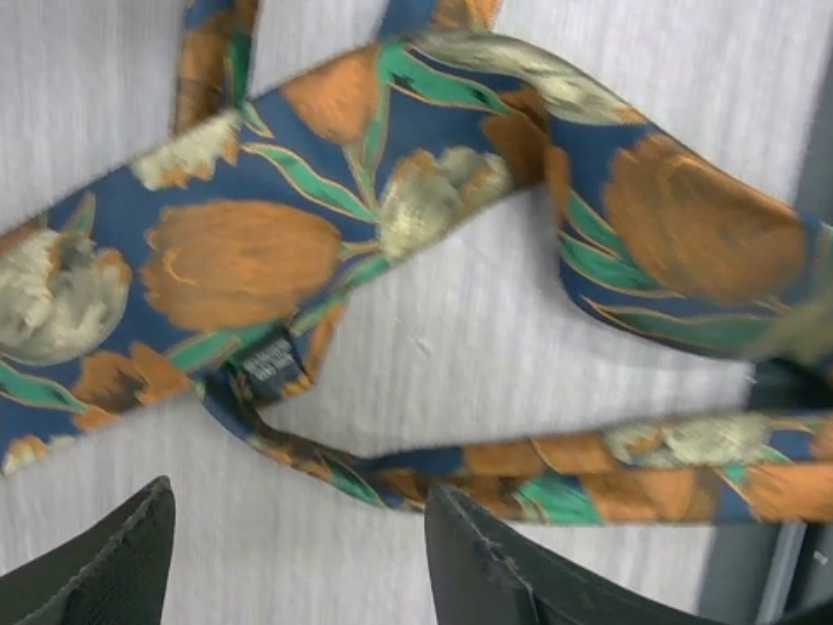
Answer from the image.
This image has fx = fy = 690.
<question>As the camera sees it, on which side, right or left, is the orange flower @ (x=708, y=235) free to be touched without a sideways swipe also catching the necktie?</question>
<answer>Right</answer>
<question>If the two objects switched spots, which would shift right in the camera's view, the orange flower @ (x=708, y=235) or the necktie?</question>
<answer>The necktie</answer>
